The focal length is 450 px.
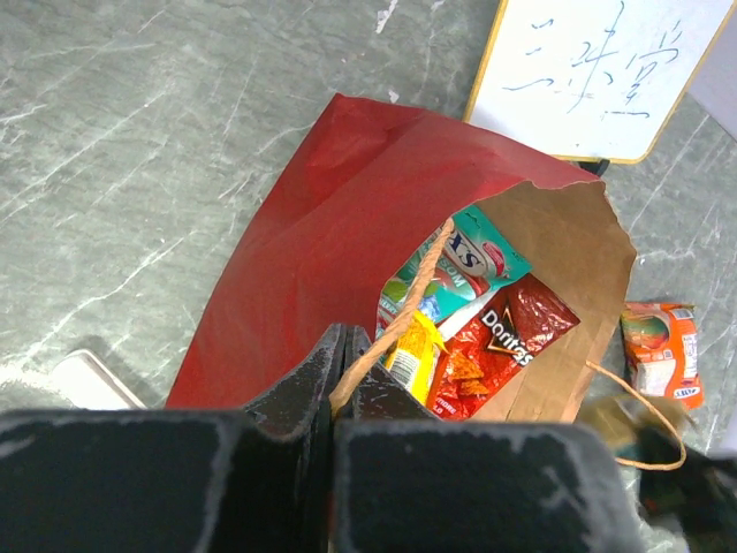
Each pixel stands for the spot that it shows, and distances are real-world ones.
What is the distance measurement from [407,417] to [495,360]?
1.122 ft

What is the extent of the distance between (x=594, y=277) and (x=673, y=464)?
0.165 metres

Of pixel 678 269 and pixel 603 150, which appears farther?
pixel 678 269

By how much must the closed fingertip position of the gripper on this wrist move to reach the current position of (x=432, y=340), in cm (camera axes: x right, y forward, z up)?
(5.1, 21.7, -3.0)

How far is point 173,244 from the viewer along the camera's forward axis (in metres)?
0.411

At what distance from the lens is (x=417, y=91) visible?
490 mm

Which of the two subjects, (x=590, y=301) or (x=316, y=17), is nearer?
(x=590, y=301)

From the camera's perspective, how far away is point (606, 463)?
3.4cm

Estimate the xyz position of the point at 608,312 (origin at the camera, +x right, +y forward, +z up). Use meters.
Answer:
(0.198, 0.368, -0.027)

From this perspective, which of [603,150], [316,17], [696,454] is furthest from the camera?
[603,150]

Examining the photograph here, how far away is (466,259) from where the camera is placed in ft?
1.283

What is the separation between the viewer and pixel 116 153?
1.272 feet

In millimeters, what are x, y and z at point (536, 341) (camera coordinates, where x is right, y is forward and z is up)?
(146, 389, -54)

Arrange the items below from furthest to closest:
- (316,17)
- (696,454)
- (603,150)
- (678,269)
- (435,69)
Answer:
1. (678,269)
2. (603,150)
3. (435,69)
4. (316,17)
5. (696,454)

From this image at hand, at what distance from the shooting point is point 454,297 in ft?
1.231

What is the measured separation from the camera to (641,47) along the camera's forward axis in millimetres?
482

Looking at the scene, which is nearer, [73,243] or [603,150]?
[73,243]

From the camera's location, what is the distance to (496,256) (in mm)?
402

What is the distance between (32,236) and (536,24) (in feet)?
1.597

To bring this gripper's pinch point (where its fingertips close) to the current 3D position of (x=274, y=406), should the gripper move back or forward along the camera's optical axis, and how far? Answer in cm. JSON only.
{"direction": "back", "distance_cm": 6.6}

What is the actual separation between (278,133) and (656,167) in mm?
544

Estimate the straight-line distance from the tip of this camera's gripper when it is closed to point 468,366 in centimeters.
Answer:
28.2

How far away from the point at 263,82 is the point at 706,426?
2.786 ft

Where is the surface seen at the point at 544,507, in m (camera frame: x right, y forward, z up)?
(0.012, 0.031, -0.016)

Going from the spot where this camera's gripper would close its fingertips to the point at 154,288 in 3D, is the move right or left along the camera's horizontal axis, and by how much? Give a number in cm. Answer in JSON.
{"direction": "left", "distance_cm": 19.5}

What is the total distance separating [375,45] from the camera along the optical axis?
0.468 metres
